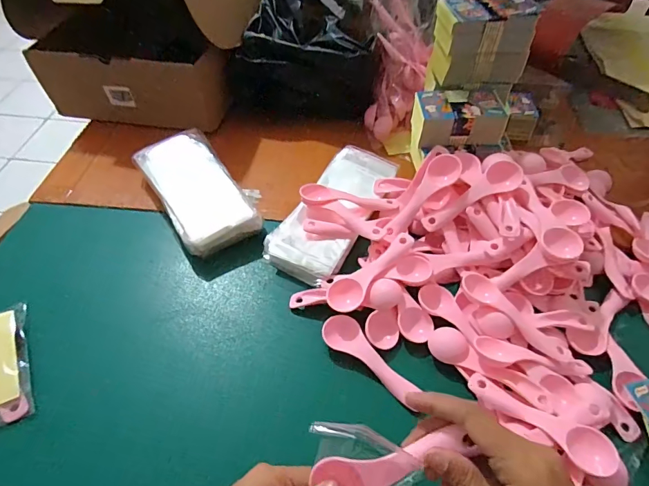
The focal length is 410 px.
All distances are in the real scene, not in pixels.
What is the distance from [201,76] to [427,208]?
0.338 m

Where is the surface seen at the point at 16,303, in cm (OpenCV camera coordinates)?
(-30.6, 6.0, 41.2)

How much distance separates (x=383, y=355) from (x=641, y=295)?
0.912ft

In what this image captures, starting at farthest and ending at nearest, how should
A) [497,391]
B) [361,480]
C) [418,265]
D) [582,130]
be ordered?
[582,130] > [418,265] > [497,391] > [361,480]

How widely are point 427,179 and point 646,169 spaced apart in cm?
35.1

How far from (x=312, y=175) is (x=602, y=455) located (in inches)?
16.60

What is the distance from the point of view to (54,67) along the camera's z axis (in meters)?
0.561

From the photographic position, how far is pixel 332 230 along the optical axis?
451 millimetres

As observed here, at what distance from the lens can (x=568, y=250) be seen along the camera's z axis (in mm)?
390

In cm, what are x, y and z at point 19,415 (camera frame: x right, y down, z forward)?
(-26.3, 14.9, 35.7)

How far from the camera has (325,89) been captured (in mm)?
591

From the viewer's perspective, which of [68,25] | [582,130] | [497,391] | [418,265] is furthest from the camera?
[582,130]

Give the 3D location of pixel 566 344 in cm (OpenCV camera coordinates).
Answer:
(23.1, 9.7, 39.2)

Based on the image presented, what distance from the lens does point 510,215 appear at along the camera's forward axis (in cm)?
41.3

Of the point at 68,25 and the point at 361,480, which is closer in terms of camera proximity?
the point at 361,480

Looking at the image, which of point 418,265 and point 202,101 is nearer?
point 418,265

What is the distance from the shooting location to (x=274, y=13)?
2.001 ft

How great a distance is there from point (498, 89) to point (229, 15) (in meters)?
0.370

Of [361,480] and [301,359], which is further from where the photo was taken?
[301,359]

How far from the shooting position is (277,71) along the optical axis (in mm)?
583

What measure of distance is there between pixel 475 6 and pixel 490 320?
13.22 inches

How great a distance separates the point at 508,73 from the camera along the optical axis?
481 mm

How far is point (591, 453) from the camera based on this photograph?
1.026 ft
